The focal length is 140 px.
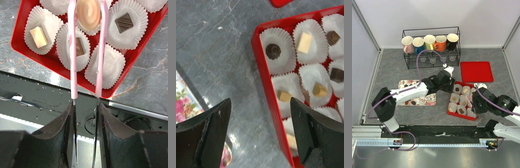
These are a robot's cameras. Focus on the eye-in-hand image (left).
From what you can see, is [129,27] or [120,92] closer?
[129,27]

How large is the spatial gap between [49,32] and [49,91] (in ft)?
0.434

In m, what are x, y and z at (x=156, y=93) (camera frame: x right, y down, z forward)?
(0.154, 0.020, 0.284)

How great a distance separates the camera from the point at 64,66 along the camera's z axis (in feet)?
0.908

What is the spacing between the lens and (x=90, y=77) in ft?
0.904

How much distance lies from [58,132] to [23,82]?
29.6 centimetres

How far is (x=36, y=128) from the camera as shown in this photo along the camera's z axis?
0.369 metres

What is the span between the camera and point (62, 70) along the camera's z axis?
261 millimetres

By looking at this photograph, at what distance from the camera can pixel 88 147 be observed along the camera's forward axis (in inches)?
14.29

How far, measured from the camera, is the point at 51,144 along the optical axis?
0.048 m

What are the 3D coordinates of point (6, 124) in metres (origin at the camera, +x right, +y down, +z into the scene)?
(-0.216, 0.113, 0.383)

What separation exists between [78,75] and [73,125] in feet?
0.579

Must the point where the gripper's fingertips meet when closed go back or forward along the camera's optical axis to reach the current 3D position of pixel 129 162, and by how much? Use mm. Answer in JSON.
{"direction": "back", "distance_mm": 105}

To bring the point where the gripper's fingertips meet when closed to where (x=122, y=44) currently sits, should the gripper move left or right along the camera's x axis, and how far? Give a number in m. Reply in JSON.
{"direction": "right", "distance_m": 0.069}

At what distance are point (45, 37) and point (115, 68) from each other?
0.154 m

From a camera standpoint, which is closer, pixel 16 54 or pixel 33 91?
pixel 16 54

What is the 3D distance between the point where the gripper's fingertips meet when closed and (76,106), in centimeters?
18.0

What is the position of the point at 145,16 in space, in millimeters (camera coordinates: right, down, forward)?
(102, -112, 221)

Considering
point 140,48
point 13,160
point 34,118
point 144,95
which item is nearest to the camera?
point 13,160

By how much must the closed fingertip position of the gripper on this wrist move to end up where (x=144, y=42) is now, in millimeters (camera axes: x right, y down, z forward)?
(90, -83, 54)

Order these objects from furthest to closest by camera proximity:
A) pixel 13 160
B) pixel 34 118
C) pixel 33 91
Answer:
pixel 34 118
pixel 33 91
pixel 13 160

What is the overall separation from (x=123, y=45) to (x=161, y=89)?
124mm

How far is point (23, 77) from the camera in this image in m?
0.330

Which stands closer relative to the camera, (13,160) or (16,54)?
(13,160)

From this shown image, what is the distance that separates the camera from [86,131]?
0.343m

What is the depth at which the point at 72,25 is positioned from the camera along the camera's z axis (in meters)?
0.127

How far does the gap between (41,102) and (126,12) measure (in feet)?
0.877
